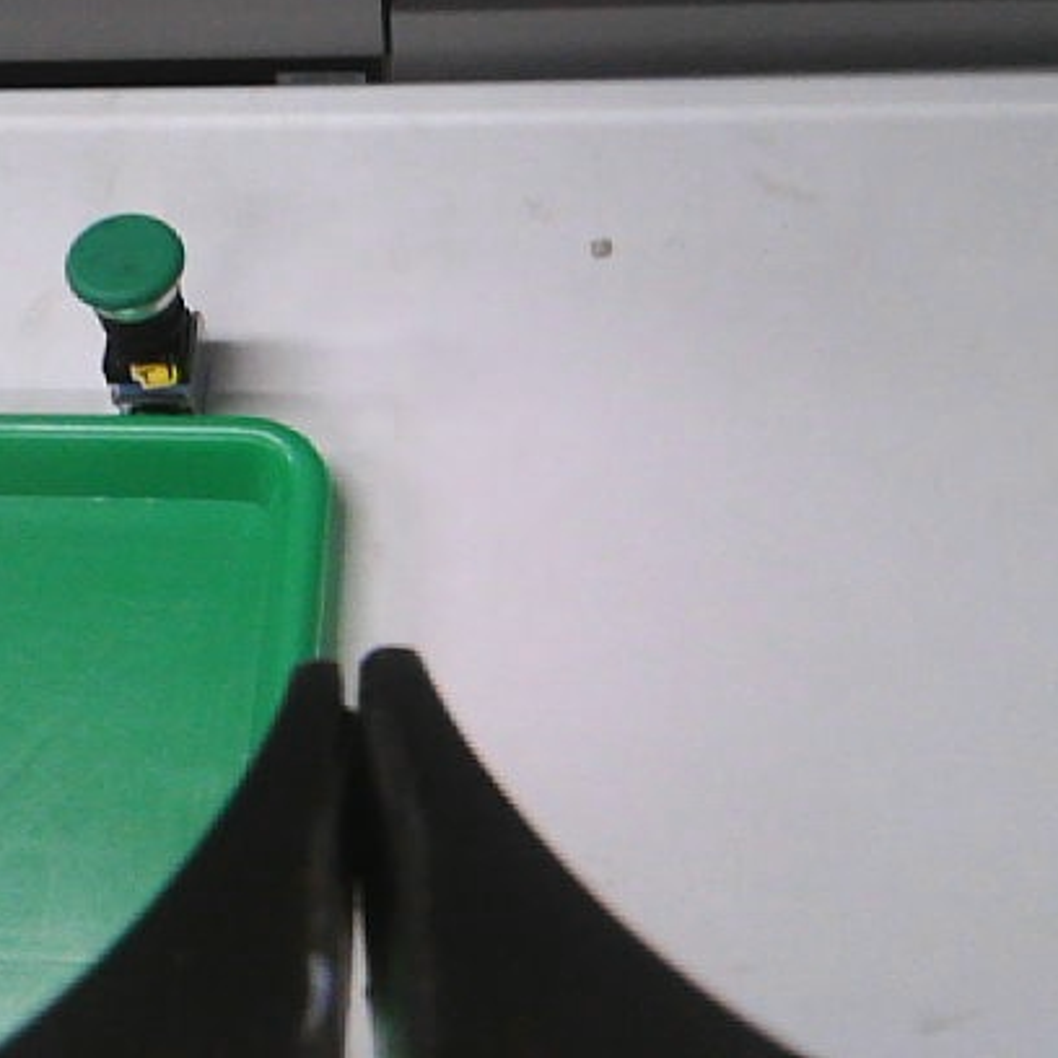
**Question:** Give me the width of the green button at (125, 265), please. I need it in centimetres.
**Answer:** roughly 3.7 centimetres

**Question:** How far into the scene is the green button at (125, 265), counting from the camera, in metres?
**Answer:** Around 0.401 metres.

